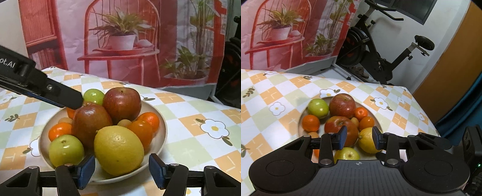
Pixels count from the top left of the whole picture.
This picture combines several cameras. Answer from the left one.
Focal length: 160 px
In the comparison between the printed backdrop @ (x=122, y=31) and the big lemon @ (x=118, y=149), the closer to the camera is the big lemon.
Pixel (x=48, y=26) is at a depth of 733 millimetres.
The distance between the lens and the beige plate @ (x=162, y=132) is 227 millimetres.
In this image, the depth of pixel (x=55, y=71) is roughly 592 millimetres.
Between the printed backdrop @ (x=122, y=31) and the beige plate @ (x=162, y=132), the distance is 727 millimetres.
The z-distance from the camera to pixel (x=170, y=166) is 93 millimetres.
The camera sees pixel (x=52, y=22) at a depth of 727 millimetres.
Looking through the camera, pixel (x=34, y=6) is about 661 millimetres away.
